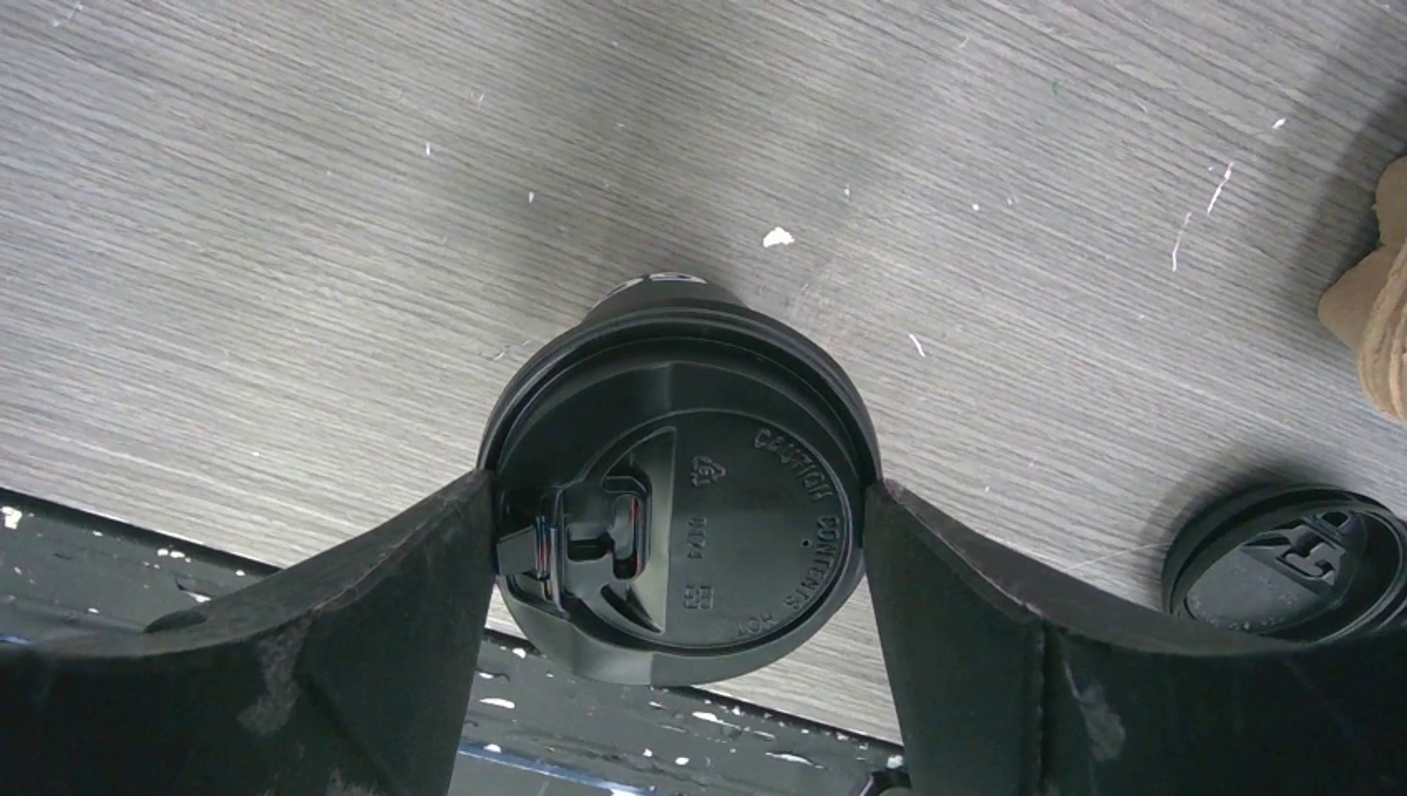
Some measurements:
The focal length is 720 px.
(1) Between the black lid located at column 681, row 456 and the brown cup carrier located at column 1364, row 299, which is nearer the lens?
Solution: The black lid
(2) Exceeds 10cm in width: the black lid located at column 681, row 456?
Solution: Nope
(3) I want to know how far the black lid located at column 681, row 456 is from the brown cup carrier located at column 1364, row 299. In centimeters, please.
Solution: 25.4cm
